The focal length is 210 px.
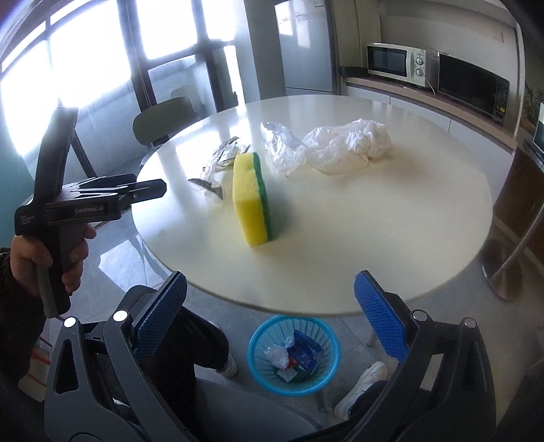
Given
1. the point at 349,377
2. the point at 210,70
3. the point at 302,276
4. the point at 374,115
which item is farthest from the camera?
the point at 210,70

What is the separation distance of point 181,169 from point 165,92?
6.570 feet

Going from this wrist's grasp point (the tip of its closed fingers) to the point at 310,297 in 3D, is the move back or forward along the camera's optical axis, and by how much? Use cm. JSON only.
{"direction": "forward", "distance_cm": 2.8}

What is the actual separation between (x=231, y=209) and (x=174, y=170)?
0.19 meters

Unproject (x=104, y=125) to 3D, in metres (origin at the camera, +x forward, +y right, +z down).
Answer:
(1.535, -1.758, -0.968)

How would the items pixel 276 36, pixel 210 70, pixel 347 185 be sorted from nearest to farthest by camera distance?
pixel 347 185 < pixel 276 36 < pixel 210 70

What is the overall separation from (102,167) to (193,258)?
8.194 ft

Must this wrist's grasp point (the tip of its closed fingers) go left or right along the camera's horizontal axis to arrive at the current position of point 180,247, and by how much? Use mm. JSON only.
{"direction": "left", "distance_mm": 101}

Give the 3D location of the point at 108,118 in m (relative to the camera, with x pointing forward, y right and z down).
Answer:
(1.522, -1.710, -1.028)

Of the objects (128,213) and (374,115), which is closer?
(374,115)

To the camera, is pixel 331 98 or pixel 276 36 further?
pixel 276 36

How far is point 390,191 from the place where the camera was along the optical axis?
0.23 metres

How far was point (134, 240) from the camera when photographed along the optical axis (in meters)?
1.35

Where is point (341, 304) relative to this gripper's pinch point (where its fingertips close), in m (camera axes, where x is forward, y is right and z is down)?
(0.019, 0.054, 0.032)

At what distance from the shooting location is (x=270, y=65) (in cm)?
133.2

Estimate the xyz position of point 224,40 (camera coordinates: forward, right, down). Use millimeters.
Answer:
(1473, -454, -1726)

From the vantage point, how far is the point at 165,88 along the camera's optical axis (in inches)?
64.98

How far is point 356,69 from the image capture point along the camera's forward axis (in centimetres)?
100.1

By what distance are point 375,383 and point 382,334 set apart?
73.1cm

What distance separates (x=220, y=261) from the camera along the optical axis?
0.641 feet

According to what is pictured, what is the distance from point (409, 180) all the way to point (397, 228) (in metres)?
0.10

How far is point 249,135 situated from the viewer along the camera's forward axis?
0.42 m

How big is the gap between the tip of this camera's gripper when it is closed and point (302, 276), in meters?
0.05

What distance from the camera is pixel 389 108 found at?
1.694ft

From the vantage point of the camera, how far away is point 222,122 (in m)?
0.54

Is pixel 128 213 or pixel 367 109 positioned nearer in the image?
pixel 367 109

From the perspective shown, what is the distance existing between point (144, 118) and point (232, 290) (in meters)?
1.57
